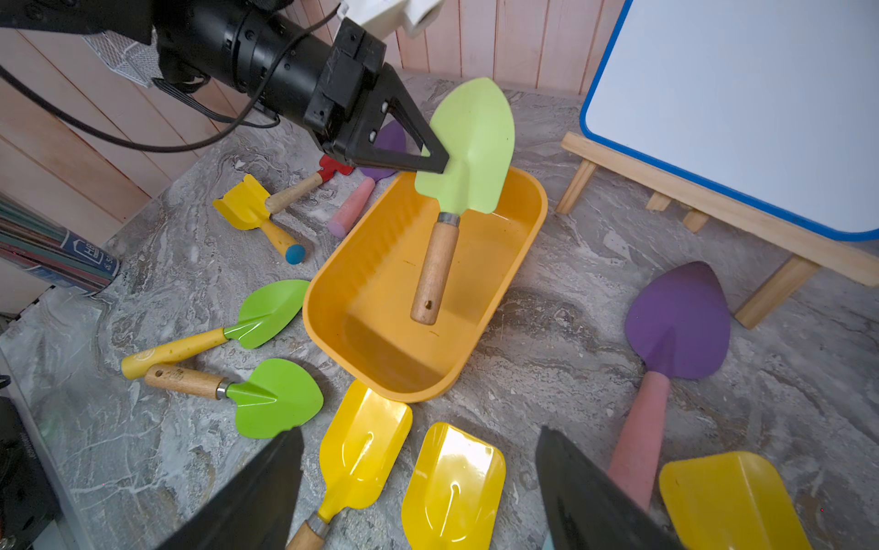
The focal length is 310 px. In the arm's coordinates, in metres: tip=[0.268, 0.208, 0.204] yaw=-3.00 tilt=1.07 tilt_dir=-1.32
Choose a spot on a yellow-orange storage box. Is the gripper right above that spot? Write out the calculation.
Yellow-orange storage box: at (362, 252)
Going straight down, the gripper lands at: (469, 477)
Offset right in the picture ~ -0.098 m
Offset up in the picture ~ 0.193 m
Picture right, in the arm's axes = (cos(yaw), sin(yaw)) = (cos(-3.00), sin(-3.00)) = (-0.990, -0.141)
Picture up, in the arm's axes = (-sin(yaw), cos(yaw)) = (0.141, -0.990)
Move = offset right * picture right + offset up * picture up = -0.098 * (-0.990, -0.141) + 0.193 * (0.141, -0.990) = (0.124, -0.177) m
New position = tip + move = (0.268, 0.208) + (0.124, -0.177) = (0.392, 0.031) m
Length of the move = sqrt(0.124**2 + (-0.177)**2) = 0.216 m
Lined up (within 0.02 m)? 0.216 >= 0.02, so no
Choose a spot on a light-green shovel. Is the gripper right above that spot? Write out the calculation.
Light-green shovel: at (468, 142)
Going straight down, the gripper lands at: (469, 477)
Offset right in the picture ~ 0.027 m
Offset up in the picture ~ 0.212 m
Picture right, in the arm's axes = (cos(yaw), sin(yaw)) = (cos(-3.00), sin(-3.00)) = (-0.990, -0.141)
Picture up, in the arm's axes = (-sin(yaw), cos(yaw)) = (0.141, -0.990)
Move = offset right * picture right + offset up * picture up = 0.027 * (-0.990, -0.141) + 0.212 * (0.141, -0.990) = (0.003, -0.214) m
New position = tip + move = (0.268, 0.208) + (0.003, -0.214) = (0.271, -0.006) m
Length of the move = sqrt(0.003**2 + (-0.214)**2) = 0.214 m
Lined up (within 0.02 m)? 0.214 >= 0.02, so no
